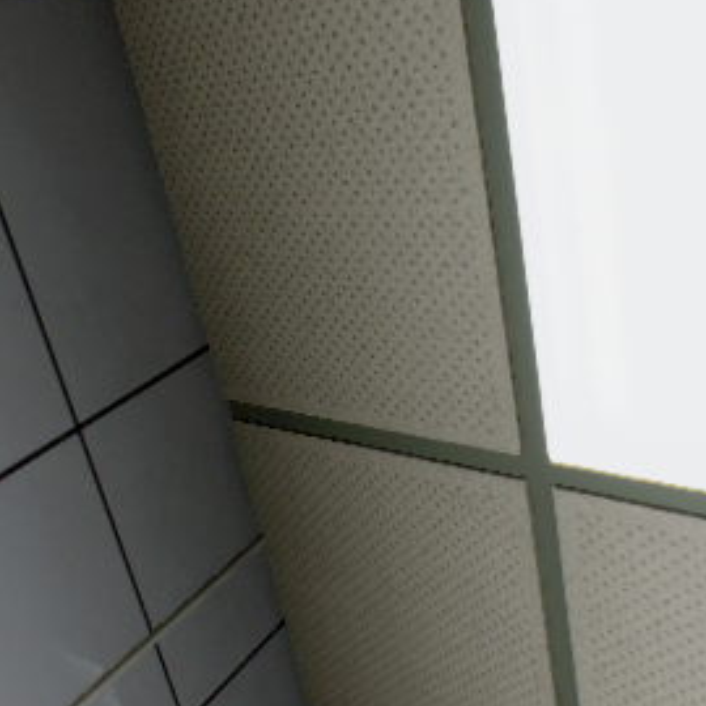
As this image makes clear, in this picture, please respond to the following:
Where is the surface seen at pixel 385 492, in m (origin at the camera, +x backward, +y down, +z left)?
(-1.80, 0.29, -0.07)

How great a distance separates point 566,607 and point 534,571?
97mm

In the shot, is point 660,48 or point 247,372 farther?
point 247,372

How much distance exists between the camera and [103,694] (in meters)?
1.80

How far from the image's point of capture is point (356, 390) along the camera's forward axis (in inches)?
67.6

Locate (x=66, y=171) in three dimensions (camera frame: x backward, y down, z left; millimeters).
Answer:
(-1591, -354, 556)

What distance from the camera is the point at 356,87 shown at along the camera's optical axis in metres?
1.39

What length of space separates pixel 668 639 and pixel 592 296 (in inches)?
26.1

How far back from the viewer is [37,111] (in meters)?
1.53

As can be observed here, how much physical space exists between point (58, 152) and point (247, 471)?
892 millimetres

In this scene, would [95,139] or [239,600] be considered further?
[239,600]

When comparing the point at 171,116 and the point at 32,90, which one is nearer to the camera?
the point at 32,90

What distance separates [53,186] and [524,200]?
88 centimetres

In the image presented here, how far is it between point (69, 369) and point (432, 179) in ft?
2.65

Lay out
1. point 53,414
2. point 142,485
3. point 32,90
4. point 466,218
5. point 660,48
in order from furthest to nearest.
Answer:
point 142,485
point 53,414
point 32,90
point 466,218
point 660,48

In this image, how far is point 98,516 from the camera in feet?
5.71

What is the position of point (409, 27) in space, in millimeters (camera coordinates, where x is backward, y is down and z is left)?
(-1285, -510, -86)

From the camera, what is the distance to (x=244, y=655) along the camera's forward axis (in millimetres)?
2154

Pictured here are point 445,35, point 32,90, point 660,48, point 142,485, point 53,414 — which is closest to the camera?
point 660,48

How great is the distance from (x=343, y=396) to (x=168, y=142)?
0.64 meters

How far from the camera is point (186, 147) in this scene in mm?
1691

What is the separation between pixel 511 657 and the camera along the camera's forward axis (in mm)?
1801

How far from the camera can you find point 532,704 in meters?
1.83
